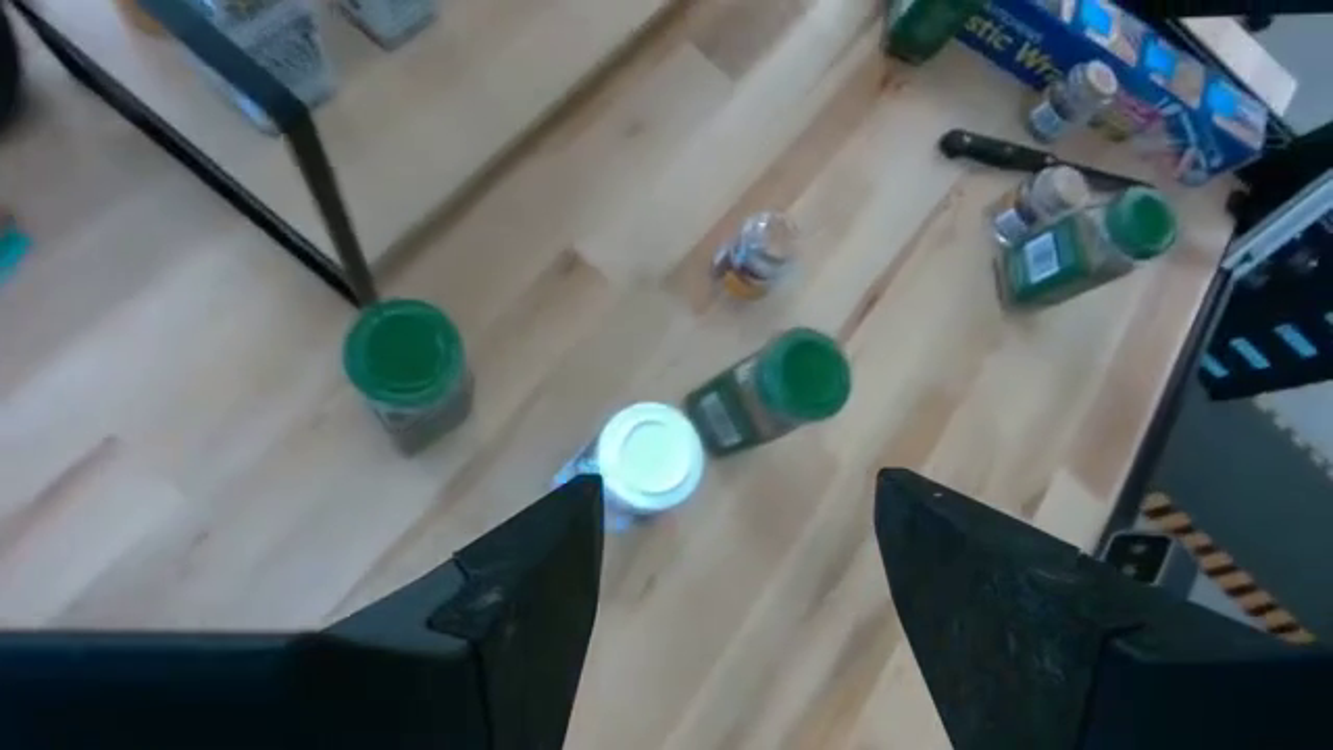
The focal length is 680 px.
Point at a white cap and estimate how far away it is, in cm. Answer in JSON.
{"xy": [650, 446], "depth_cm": 28.0}
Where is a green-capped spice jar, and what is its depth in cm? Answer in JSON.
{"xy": [784, 388], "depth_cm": 30.8}
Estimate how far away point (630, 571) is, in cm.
37.3
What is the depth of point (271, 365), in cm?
34.3
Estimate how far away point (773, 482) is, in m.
0.411
